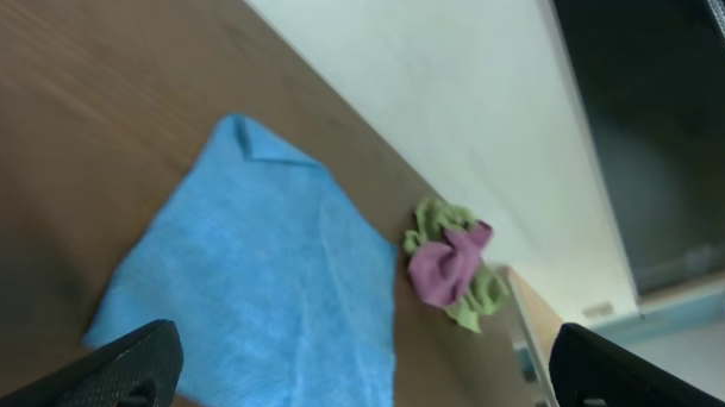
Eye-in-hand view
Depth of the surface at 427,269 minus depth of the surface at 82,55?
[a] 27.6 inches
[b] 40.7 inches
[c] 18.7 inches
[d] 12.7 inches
d
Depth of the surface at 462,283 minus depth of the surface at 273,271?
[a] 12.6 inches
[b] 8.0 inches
a
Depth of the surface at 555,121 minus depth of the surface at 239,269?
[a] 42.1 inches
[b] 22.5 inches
b
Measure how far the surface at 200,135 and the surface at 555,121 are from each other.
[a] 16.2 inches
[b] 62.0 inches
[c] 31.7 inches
c
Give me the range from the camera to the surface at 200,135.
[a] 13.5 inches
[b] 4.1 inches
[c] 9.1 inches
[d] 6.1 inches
a
